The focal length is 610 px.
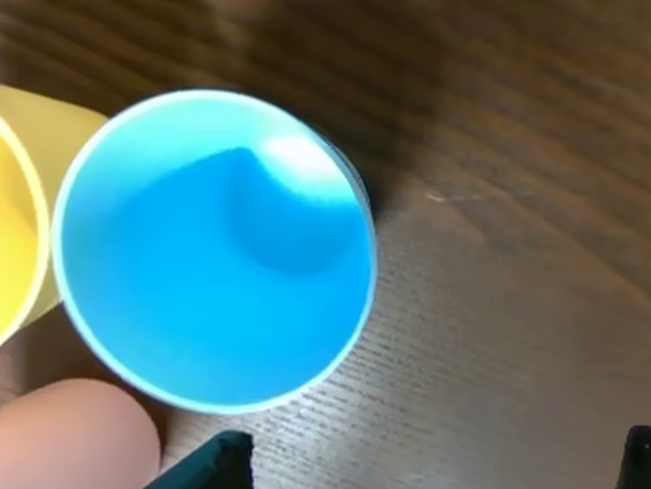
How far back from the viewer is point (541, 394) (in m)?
0.230

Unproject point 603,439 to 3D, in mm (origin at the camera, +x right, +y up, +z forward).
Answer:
(112, -79, 229)

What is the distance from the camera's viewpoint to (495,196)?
0.218 m

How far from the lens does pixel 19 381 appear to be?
0.263m

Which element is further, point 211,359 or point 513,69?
point 513,69

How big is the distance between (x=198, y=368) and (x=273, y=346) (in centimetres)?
2.5

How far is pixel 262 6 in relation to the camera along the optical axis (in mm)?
219

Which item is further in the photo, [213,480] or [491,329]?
[491,329]

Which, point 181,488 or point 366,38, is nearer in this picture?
point 181,488

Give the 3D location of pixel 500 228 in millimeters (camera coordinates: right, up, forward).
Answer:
(66, 6, 220)

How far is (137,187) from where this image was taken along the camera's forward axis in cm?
17.4

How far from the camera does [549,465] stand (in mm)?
235

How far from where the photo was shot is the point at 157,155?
17.7cm

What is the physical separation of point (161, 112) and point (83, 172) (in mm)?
22

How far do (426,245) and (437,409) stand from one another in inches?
2.63

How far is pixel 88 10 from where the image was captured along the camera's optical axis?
22.9 centimetres

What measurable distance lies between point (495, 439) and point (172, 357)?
0.139 m

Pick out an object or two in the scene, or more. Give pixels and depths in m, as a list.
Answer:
- blue cup (213, 252): 0.215 m
- pink cup (0, 467): 0.183 m
